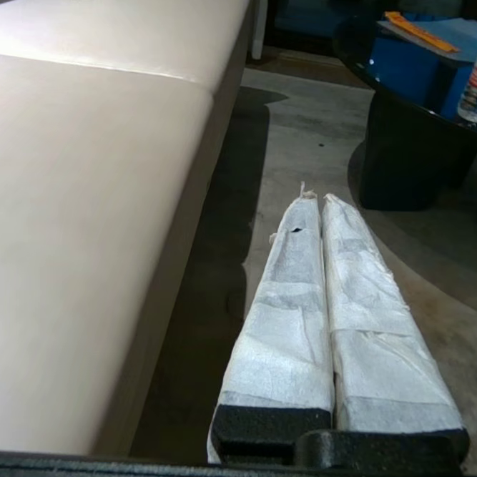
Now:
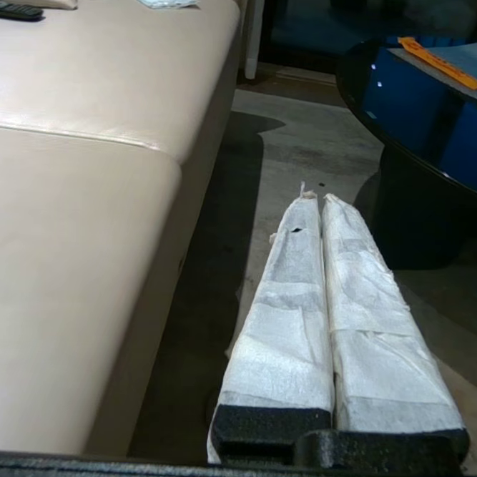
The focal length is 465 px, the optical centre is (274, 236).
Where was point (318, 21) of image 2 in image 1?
[318, 8]
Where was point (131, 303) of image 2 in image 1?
[187, 165]
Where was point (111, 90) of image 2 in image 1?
[154, 42]
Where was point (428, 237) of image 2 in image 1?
[410, 179]
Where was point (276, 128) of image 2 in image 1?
[280, 100]
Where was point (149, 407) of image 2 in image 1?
[181, 298]
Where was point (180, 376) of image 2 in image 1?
[205, 279]
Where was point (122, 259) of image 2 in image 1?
[179, 140]
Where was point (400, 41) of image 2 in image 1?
[387, 15]
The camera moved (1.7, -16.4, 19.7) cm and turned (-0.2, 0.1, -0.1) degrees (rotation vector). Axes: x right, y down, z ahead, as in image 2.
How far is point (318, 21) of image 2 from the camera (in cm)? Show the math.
In image 1: (318, 8)
Lens distortion: small
Without the rotation = (318, 8) rotated by (0.2, -0.1, 0.1) degrees = (318, 6)
Parallax in y = 6 - 21 = -15 px
Pixels from centre = 6 - 236 = -230 px
Depth = (focal length · move down - pixels from centre · move ahead) / parallax = (465 · (-16.4) - (-230) · 19.7) / (-15) = (-7626 - (-4531)) / (-15) = -3095 / (-15) = 206.3 cm
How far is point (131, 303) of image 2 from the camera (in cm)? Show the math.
In image 1: (187, 165)
Lens distortion: small
Without the rotation = (187, 165) rotated by (0.2, -0.1, 0.1) degrees = (186, 163)
Parallax in y = 163 - 303 = -140 px
Pixels from centre = 163 - 236 = -73 px
Depth = (focal length · move down - pixels from centre · move ahead) / parallax = (465 · (-16.4) - (-73) · 19.7) / (-140) = (-7626 - (-1438.1)) / (-140) = -6187.9 / (-140) = 44.2 cm
